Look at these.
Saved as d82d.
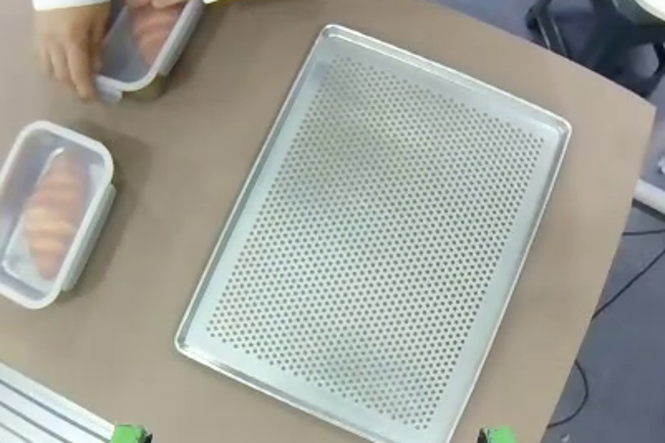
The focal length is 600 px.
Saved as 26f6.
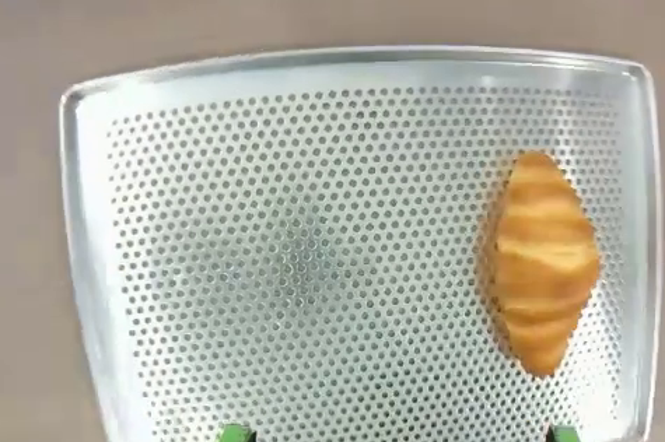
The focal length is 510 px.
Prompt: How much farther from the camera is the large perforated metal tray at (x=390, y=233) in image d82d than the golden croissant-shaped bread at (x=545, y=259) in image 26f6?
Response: 34 centimetres.

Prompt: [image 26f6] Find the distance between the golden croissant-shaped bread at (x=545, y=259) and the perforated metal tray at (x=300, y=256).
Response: 15 centimetres.

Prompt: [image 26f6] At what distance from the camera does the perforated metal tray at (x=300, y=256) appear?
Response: 31 centimetres.

